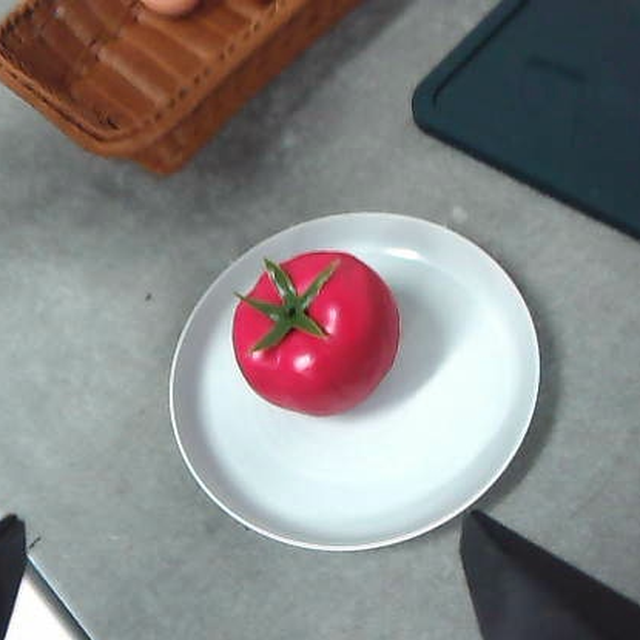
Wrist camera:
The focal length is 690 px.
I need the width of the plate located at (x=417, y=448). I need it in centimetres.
around 18.5 centimetres
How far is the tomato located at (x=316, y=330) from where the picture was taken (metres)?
around 0.308 metres
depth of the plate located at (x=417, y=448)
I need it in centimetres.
around 33.7 centimetres
